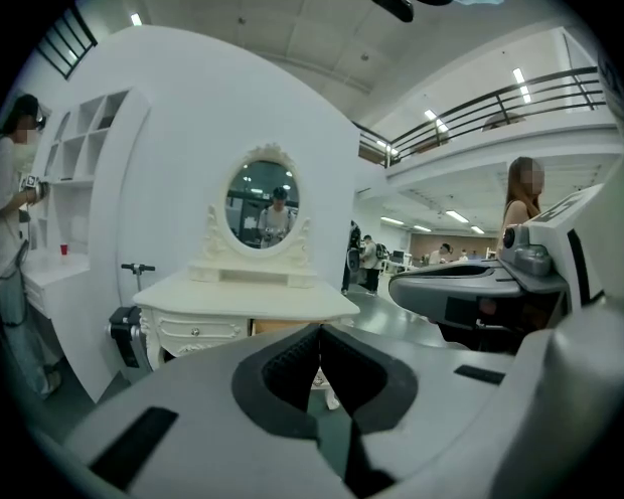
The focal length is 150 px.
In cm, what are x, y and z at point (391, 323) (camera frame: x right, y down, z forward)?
(118.1, 111.9, 198.7)

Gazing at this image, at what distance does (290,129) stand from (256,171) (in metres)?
0.391

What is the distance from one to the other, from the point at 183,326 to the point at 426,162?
12.615 feet

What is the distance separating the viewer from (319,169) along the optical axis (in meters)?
0.977

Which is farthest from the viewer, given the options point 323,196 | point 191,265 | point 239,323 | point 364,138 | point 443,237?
point 443,237

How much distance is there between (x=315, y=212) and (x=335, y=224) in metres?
0.174

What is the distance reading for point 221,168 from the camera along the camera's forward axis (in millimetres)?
776

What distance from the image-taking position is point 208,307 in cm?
48.4

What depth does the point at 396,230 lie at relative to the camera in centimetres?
498.3

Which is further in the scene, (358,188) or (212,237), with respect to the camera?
(358,188)

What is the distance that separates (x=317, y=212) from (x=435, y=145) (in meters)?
3.470

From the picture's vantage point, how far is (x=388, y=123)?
118.08 inches

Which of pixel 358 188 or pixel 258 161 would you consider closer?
pixel 258 161

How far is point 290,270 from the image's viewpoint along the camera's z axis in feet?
2.909

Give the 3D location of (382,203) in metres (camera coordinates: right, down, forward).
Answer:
(2.264, -1.476, 4.470)

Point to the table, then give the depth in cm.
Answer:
[246,295], 64.8 cm

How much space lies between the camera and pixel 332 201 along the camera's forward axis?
103.9 cm

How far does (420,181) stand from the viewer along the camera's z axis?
2.571 meters
